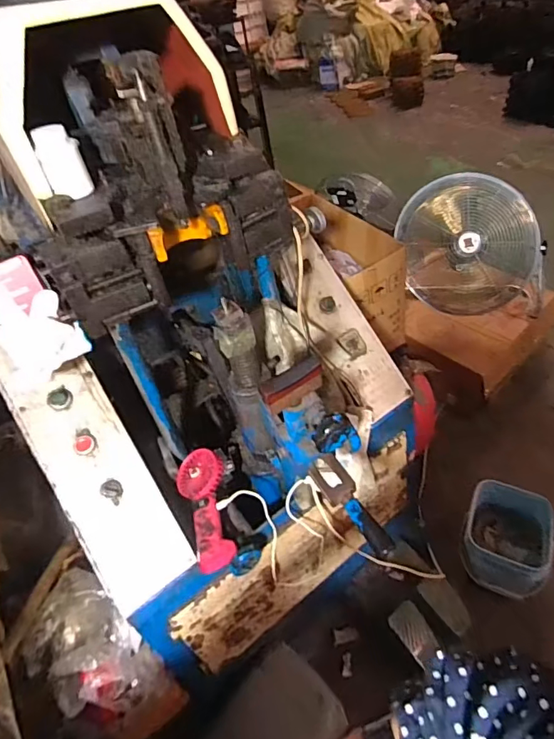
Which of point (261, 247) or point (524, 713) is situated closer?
point (524, 713)

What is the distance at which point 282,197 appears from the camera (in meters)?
0.738

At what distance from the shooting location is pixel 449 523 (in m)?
1.647

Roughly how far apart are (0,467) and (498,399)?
151.6 centimetres

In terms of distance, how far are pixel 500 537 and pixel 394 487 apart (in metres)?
0.416

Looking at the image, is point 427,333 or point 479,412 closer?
point 479,412

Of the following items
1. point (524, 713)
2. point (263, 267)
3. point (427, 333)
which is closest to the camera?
point (524, 713)

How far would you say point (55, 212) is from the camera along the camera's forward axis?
61.9 cm

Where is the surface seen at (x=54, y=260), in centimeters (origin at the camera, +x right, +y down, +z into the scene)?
(-28.6, -15.0, 63.7)

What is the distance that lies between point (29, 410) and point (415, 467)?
46.02 inches

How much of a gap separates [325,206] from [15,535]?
4.180 feet

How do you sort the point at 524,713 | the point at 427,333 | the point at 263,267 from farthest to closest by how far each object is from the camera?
1. the point at 427,333
2. the point at 263,267
3. the point at 524,713

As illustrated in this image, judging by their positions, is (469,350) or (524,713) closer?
(524,713)

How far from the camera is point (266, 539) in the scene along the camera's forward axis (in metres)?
0.976

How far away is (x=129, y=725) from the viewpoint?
40.27 inches

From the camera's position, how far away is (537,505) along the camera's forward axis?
50.17 inches

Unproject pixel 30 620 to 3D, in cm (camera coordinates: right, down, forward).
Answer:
(-45.3, 45.5, 105.3)

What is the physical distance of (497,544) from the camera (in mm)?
1326

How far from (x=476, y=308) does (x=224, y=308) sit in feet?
4.153

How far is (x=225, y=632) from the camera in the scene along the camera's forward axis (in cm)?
103.2

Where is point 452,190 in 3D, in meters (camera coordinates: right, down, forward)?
(0.637, -0.651, 1.527)

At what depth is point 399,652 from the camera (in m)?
1.221

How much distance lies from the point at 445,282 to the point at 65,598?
1.430m
